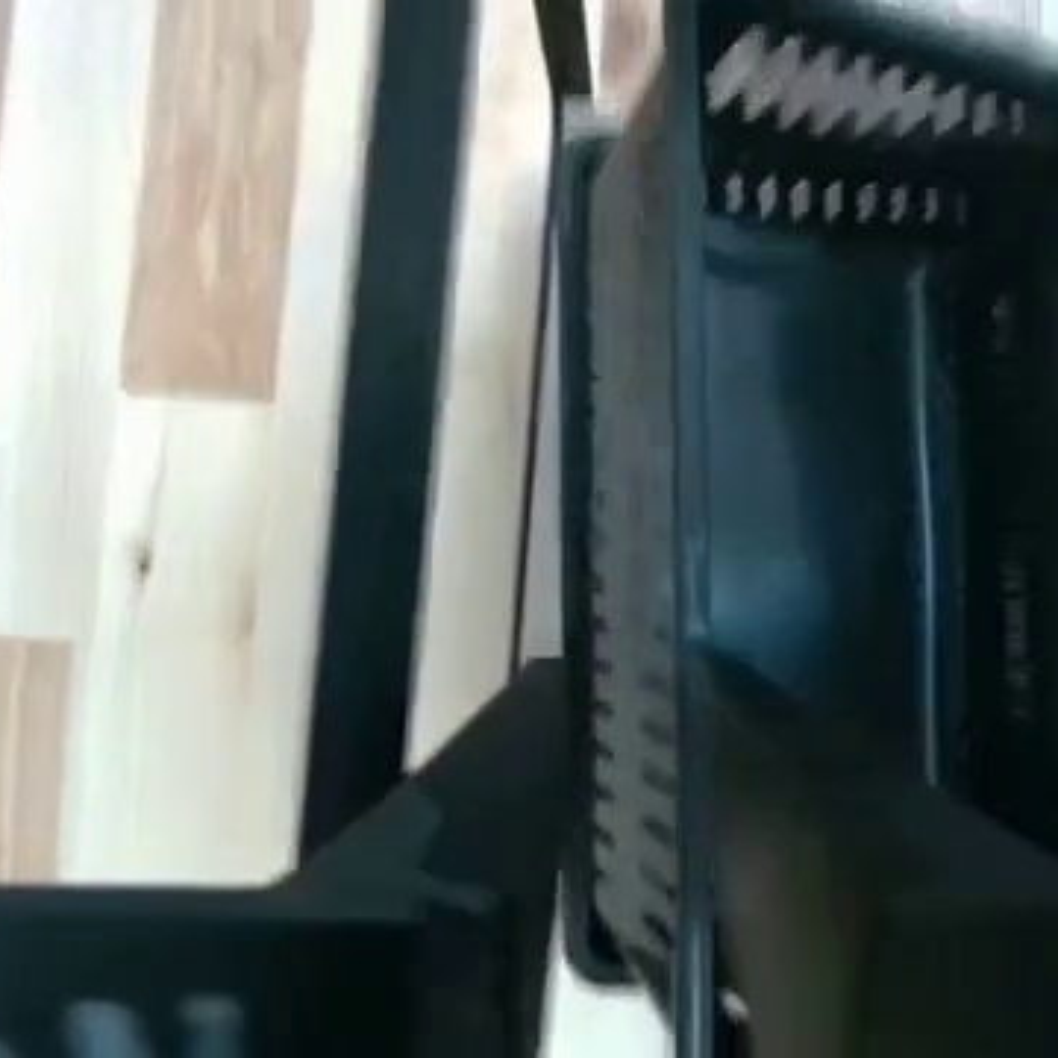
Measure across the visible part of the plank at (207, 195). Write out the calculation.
Real span ≈ 4.4 cm
Opposite edges: (142, 189), (289, 203)
Span in the image = √((289 − 142)² + (203 − 189)²) = 148 px
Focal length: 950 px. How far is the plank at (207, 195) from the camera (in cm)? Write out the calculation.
Depth = focal length × real span / span in the image = 950 × 4.4 / 148 = 28.2 cm
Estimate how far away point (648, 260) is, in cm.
12.8
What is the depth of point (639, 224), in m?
0.132
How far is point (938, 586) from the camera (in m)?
0.201
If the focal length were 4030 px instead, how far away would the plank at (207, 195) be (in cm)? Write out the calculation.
Depth = focal length × real span / span in the image = 4030 × 4.4 / 148 = 119.8 cm
